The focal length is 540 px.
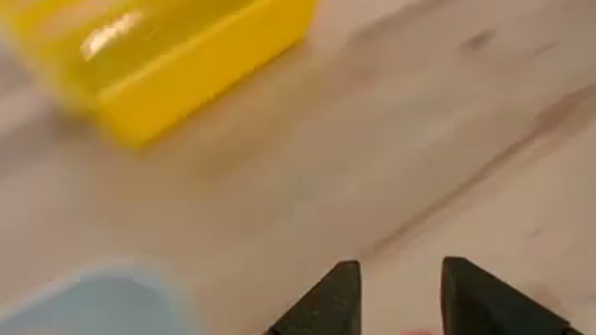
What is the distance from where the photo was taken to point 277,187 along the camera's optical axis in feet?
0.903

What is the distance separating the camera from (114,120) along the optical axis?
0.866 ft

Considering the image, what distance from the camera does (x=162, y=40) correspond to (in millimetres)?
326

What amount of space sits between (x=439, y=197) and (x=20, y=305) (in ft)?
0.657

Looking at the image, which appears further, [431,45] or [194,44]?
[431,45]

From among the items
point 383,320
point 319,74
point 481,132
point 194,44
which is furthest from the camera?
point 319,74

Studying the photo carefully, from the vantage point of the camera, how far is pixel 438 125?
0.963 feet

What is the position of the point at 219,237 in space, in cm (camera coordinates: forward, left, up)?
(26.2, 3.7, -3.4)

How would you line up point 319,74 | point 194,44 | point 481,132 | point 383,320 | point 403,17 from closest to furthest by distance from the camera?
point 383,320 → point 194,44 → point 481,132 → point 319,74 → point 403,17

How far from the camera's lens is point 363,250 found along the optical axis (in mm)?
257

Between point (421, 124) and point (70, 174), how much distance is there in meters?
0.183

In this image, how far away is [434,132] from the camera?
0.956 feet

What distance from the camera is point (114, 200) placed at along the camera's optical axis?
10.76 inches

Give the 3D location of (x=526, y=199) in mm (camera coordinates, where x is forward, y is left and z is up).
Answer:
(269, -118, -16)

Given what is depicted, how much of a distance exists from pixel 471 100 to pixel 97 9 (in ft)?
0.730

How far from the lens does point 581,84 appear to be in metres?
0.308

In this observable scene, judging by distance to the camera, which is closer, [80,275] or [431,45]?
[80,275]

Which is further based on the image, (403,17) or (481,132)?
(403,17)

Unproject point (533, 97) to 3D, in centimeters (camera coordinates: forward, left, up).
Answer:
(30.3, -13.7, 4.1)

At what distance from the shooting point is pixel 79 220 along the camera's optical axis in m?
0.268

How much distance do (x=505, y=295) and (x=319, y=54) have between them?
25.5cm

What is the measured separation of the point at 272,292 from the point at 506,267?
0.112 m
